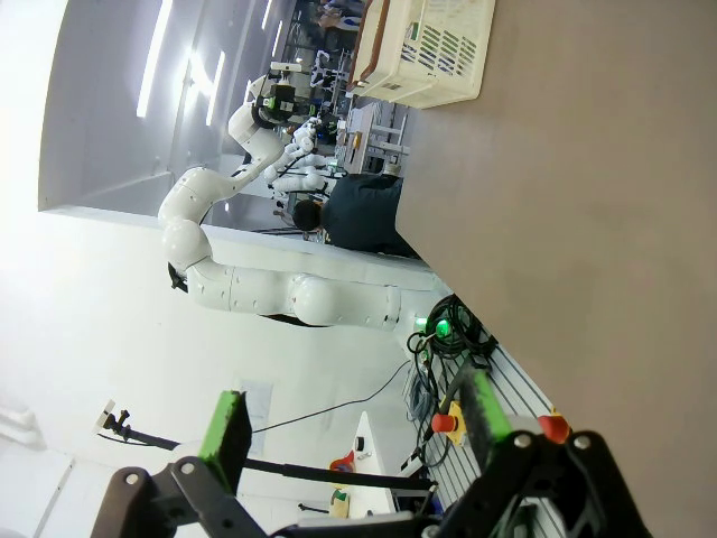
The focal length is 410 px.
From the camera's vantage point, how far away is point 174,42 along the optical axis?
9.182ft

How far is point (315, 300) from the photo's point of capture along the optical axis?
921 mm

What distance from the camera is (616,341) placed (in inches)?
12.36

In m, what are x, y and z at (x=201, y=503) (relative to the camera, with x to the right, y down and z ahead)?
(-0.038, 0.055, 0.081)

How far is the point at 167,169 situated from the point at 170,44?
1.187 m

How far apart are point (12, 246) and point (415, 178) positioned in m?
2.084

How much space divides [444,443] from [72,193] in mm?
2316

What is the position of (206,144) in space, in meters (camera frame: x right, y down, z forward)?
(-1.806, -1.577, 4.423)

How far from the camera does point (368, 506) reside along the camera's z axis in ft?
3.198

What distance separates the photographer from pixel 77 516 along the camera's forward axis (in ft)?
5.526

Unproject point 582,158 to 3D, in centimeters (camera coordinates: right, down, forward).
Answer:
(24.9, -13.1, 38.9)

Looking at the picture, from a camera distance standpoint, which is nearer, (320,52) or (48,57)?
(48,57)

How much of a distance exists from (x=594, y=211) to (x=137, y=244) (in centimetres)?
185.6

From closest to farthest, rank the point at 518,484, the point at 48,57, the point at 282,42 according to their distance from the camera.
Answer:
1. the point at 518,484
2. the point at 48,57
3. the point at 282,42

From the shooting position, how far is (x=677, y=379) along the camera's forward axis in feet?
0.777

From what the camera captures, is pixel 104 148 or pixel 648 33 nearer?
pixel 648 33

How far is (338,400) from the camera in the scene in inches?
82.02

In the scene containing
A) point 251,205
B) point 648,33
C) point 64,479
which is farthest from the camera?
point 251,205

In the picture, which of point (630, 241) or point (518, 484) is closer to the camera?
point (518, 484)

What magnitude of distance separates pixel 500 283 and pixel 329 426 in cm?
181.0

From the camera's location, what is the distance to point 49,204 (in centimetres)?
170.1

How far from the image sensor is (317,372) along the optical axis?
2013 mm

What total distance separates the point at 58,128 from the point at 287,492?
2.520 m
